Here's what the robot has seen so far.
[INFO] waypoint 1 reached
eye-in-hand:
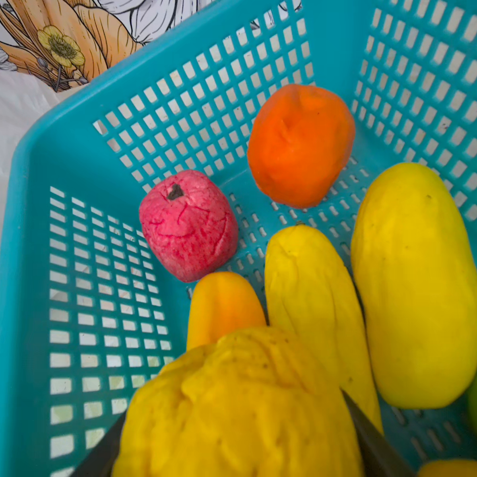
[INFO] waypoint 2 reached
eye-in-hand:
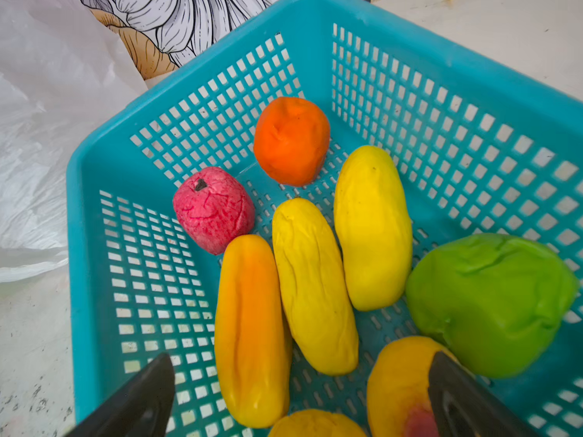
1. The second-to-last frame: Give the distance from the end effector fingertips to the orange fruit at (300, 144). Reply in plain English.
The orange fruit at (300, 144) is located 5.1 in from the end effector's fingertips.
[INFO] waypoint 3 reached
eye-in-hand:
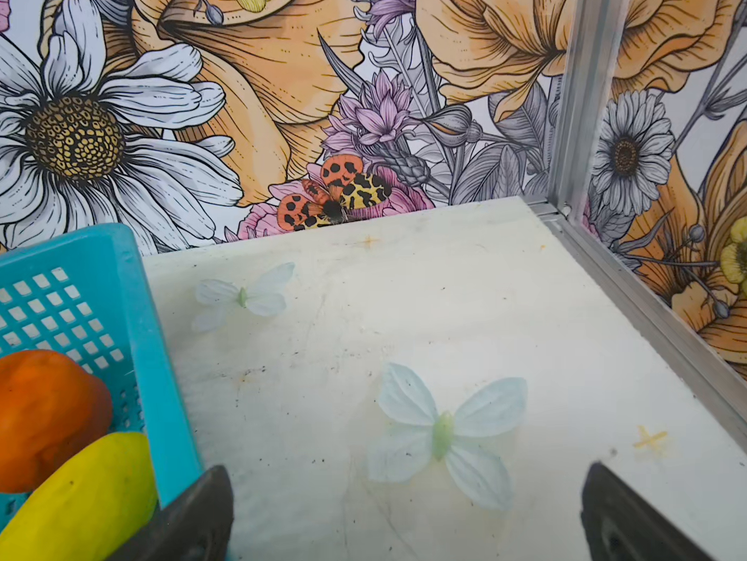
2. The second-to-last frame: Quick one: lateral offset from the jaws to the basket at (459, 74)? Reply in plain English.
The lateral offset of the basket at (459, 74) from the gripper fingertips is 3.5 in to the right.
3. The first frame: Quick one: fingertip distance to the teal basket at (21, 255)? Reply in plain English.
Measured from the fingertips, the teal basket at (21, 255) is 4.8 in away.
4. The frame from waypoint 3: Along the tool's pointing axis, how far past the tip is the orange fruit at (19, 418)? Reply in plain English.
Ignoring sideways offset, the orange fruit at (19, 418) is ahead of the fingertips along the gripper's pointing direction by 3.1 in.
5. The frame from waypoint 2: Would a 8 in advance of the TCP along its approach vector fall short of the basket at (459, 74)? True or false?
false
